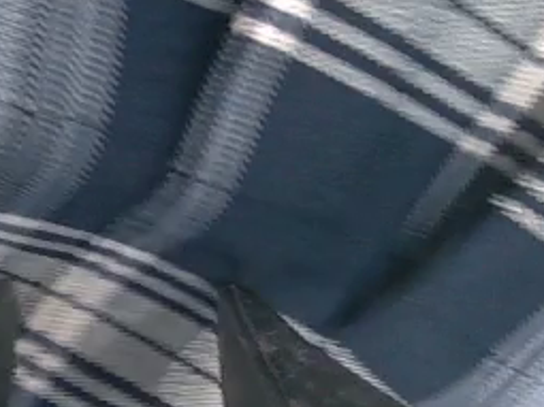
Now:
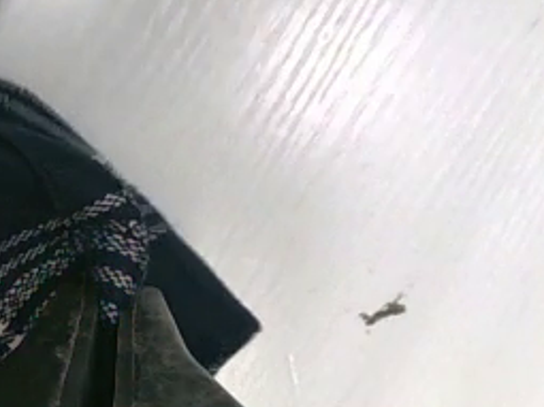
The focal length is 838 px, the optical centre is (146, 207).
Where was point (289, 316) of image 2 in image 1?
out of view
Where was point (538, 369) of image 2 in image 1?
out of view
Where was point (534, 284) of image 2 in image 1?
out of view
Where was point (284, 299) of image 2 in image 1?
out of view
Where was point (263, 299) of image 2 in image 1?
out of view
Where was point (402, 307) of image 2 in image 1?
out of view
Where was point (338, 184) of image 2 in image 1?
out of view
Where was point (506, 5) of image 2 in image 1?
out of view
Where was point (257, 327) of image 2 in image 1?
out of view
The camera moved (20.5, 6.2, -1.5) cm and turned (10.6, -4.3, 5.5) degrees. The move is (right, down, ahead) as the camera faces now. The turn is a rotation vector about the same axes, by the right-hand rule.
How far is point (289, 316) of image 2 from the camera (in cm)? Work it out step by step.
In image 1: out of view, so can't triangulate
Depth by eye ≈ 21.5 cm
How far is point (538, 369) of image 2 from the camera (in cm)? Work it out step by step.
In image 1: out of view, so can't triangulate
Depth by eye ≈ 22.7 cm
